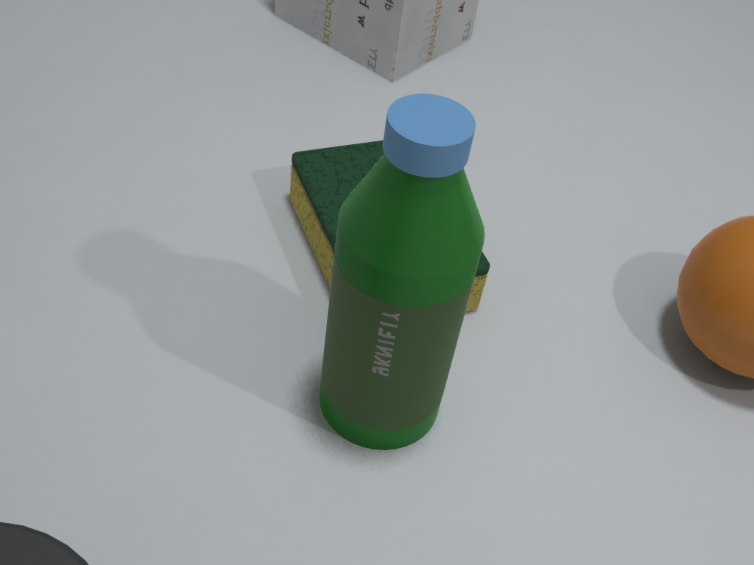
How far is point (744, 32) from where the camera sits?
0.698m

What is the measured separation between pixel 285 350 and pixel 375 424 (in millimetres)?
69

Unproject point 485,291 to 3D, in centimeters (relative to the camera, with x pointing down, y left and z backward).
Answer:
(0.5, -5.7, -46.1)

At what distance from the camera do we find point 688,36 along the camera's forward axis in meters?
0.683

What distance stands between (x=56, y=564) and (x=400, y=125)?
16.6cm

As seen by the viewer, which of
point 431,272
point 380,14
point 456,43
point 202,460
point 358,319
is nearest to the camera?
point 431,272

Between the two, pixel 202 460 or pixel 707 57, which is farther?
pixel 707 57

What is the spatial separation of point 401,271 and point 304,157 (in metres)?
0.182

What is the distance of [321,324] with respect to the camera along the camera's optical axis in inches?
17.01

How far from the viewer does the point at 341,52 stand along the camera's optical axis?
1.999 ft

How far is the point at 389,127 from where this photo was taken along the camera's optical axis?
28.9 centimetres

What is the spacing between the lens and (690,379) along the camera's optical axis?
1.423 ft

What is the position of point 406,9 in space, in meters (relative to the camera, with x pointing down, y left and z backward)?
(-0.173, -0.018, -0.555)

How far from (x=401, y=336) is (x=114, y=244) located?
195mm

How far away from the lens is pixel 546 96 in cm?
60.0

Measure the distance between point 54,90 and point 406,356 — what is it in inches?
12.92

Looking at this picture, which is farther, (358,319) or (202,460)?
(202,460)

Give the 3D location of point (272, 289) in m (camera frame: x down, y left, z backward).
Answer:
(0.004, 0.053, -0.445)

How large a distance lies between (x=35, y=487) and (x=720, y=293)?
30.8 cm

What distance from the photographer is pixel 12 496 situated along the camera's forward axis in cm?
35.0

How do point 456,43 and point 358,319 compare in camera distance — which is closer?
point 358,319

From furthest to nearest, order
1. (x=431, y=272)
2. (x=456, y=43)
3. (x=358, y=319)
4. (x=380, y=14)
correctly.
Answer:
(x=456, y=43), (x=380, y=14), (x=358, y=319), (x=431, y=272)

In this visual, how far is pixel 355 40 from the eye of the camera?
23.39 inches
